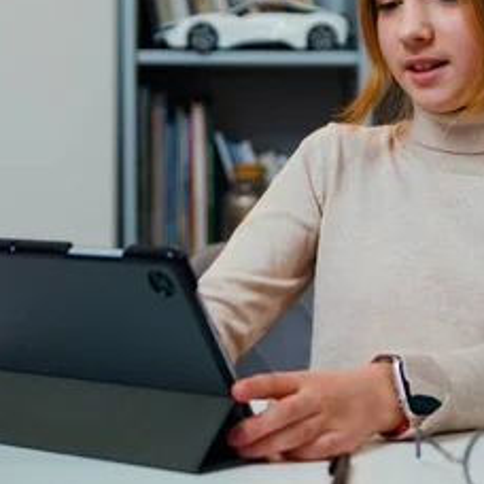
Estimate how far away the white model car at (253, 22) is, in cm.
266.8
